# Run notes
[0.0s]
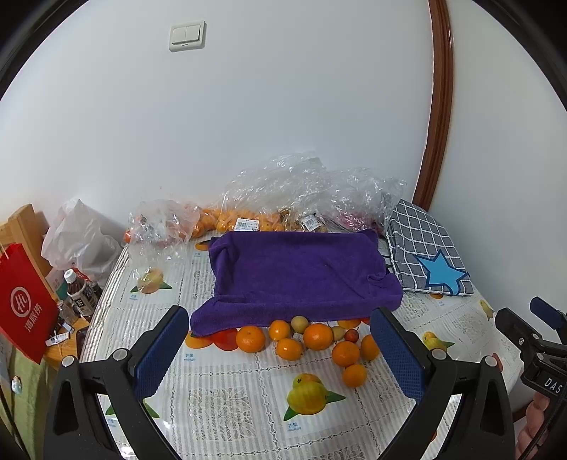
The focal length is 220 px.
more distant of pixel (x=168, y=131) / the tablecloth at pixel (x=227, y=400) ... pixel (x=168, y=131)
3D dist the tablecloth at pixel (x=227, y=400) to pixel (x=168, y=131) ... 59.0 cm
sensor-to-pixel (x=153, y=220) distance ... 42.3 cm
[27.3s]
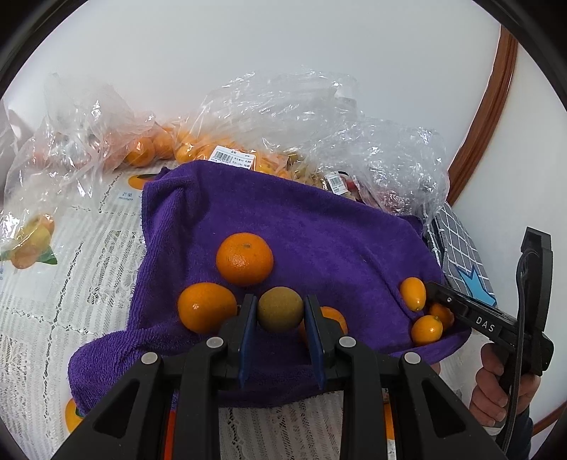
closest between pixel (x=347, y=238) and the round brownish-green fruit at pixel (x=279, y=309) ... the round brownish-green fruit at pixel (x=279, y=309)
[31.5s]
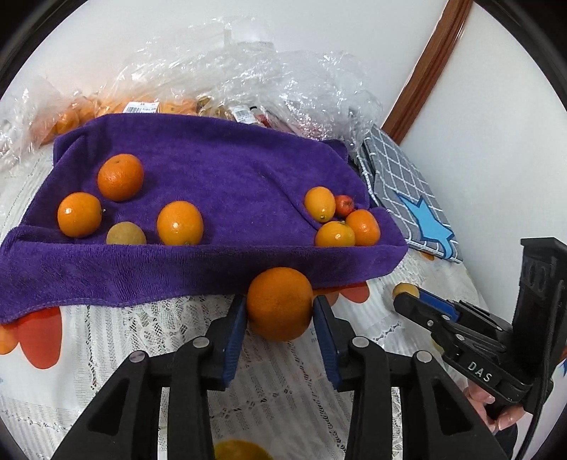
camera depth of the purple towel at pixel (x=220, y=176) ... 20.8 cm
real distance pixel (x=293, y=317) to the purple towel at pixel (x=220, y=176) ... 16.2 cm
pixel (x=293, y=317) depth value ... 10.6 cm
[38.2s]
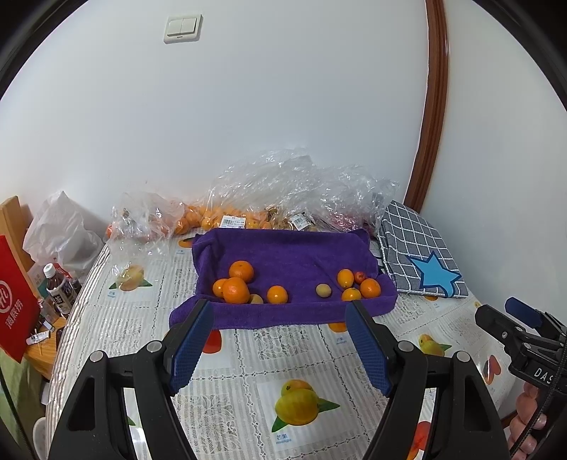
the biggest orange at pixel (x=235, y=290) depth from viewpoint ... 30.5 cm
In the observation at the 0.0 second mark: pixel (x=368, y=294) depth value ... 38.7 cm
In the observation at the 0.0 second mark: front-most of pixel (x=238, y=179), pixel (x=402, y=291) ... pixel (x=402, y=291)
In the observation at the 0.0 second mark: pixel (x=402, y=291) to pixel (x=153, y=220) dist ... 53.2 cm
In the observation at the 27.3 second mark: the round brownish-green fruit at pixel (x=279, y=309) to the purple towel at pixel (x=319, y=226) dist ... 17.1 cm
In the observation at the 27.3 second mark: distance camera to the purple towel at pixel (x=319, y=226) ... 26.2 cm
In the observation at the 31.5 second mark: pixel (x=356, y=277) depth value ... 17.8 cm
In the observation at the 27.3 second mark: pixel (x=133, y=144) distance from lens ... 19.8 cm
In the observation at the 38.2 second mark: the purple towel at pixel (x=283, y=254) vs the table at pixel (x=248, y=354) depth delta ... 18.9 cm
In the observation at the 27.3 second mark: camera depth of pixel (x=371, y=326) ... 17.8 cm
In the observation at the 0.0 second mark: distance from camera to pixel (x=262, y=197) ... 55.6 cm
